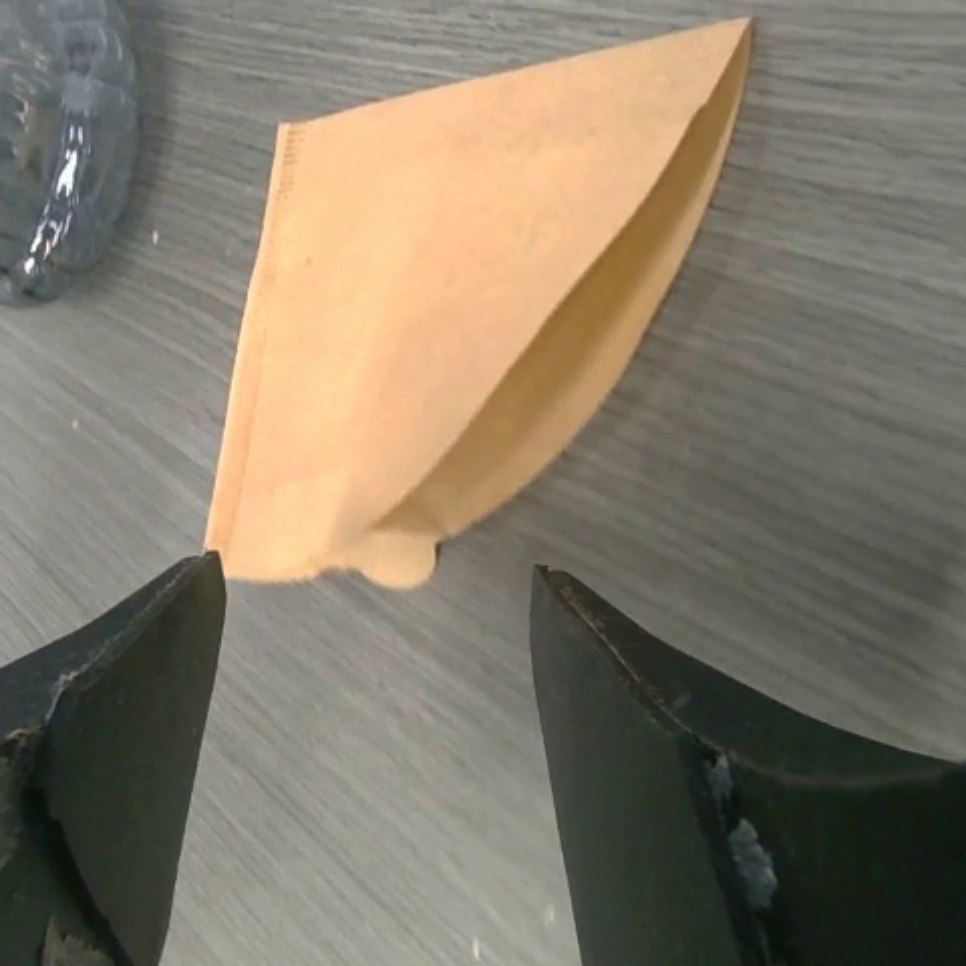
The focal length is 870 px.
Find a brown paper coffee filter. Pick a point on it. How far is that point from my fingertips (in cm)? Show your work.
Where the fingertips would meet: pixel (371, 584), depth ≈ 14.9 cm
Brown paper coffee filter: pixel (488, 202), depth ≈ 17.2 cm
Ahead = object depth − fingertip depth = 17.2 − 14.9 = 2.3 cm
Right of the fingertips ≈ 2.3 cm
Down from the fingertips ≈ -7.3 cm
Straight-line distance = √(ahead² + right² + down²) = √(2.3² + 2.3² + (-7.3)²) = 8.0 cm
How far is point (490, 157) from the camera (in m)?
0.172
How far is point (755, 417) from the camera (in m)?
0.147
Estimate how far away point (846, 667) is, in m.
0.139
